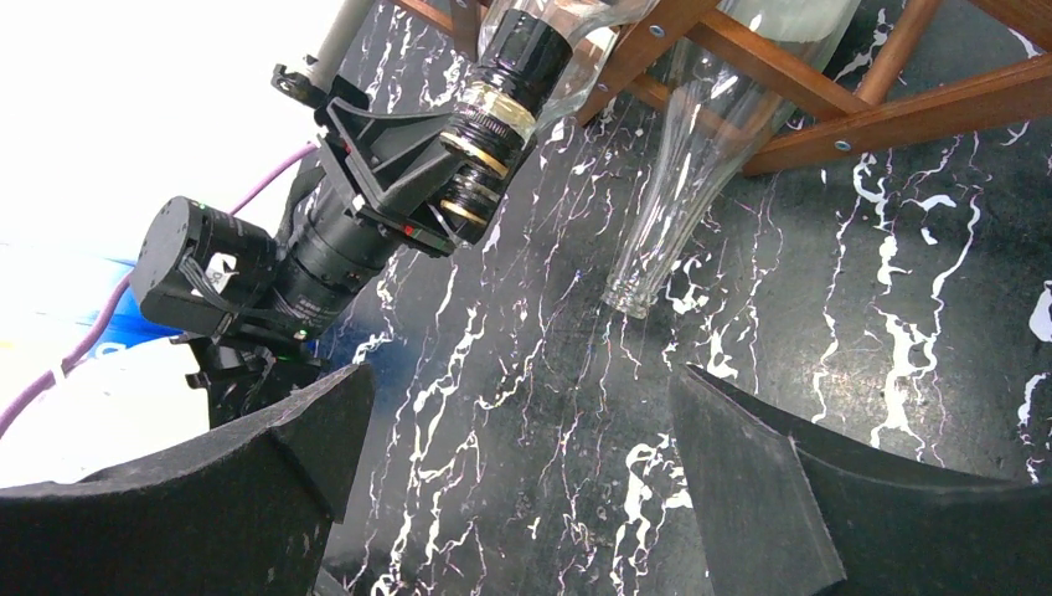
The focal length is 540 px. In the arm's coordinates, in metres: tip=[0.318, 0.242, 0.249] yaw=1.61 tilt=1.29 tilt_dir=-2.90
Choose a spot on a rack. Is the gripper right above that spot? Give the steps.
Rack: pixel (1002, 98)
Spot straight below the gripper: (742, 440)
Offset right in the picture ~ 0.135 m
Offset up in the picture ~ 0.091 m
Picture right, in the arm's axes = (cos(yaw), sin(yaw)) = (cos(1.61), sin(1.61)) = (-0.039, 0.999)
Picture up, in the arm's axes = (-sin(yaw), cos(yaw)) = (-0.999, -0.039)
Move = offset right * picture right + offset up * picture up = 0.135 * (-0.039, 0.999) + 0.091 * (-0.999, -0.039) = (-0.096, 0.131) m
Goal = tip + move = (0.318, 0.242) + (-0.096, 0.131) = (0.222, 0.373) m
Distance to move = sqrt((-0.096)**2 + 0.131**2) = 0.162 m
Lined up (within 0.02 m)? 0.162 >= 0.02, so no
